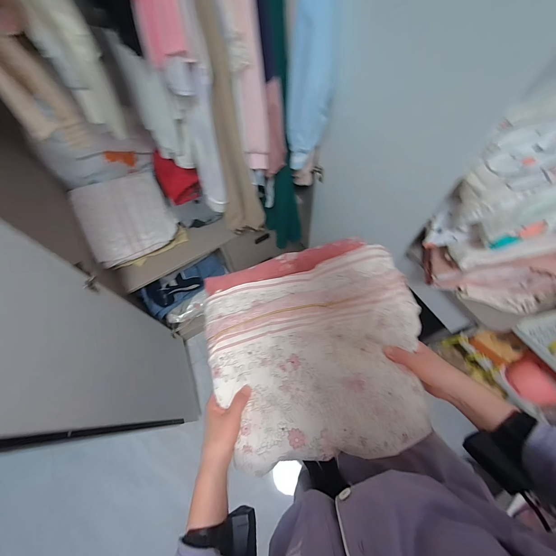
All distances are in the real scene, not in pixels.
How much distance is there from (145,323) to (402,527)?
3.314 ft

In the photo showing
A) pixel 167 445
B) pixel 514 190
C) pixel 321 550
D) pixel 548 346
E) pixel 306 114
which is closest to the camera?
pixel 321 550

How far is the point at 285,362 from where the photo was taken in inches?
16.99

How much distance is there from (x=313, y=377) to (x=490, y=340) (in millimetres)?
989

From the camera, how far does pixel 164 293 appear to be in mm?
1158

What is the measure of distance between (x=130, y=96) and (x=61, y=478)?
1.57 meters

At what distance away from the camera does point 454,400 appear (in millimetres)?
406

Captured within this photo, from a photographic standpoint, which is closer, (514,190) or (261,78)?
(514,190)

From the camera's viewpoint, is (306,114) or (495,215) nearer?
(495,215)

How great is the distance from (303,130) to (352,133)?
22.6 centimetres

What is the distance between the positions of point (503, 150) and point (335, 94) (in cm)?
49.0

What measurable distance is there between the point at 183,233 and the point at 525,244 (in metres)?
1.02

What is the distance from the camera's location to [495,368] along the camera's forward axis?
1066mm

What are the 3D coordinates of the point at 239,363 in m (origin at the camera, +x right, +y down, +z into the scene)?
(-0.062, 0.139, 0.433)

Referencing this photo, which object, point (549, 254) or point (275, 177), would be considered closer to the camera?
point (549, 254)

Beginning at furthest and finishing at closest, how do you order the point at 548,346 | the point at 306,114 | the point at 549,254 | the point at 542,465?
the point at 548,346 → the point at 306,114 → the point at 549,254 → the point at 542,465

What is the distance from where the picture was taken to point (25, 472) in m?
1.17

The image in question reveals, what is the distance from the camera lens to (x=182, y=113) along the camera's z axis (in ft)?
2.23

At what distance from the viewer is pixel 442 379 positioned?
417 mm

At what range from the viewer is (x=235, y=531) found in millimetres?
342

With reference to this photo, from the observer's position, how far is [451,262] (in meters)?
0.58

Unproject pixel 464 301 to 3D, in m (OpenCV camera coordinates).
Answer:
(0.469, 0.060, 0.675)

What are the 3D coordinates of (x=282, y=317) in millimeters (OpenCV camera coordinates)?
(7, 64, 429)
